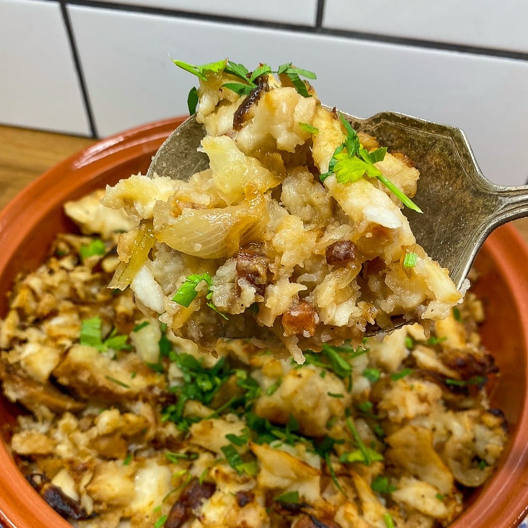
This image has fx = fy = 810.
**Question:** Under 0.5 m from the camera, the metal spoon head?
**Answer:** Yes.

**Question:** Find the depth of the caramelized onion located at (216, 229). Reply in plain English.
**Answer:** 0.20 m or so.

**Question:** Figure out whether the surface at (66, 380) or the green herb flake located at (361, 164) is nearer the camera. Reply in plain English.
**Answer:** The green herb flake located at (361, 164) is nearer.

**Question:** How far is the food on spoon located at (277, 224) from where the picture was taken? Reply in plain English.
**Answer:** It's 0.20 m away.

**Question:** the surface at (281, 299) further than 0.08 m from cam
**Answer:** Yes.

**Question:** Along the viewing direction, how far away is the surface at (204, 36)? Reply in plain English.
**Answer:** Estimated at 0.29 m.

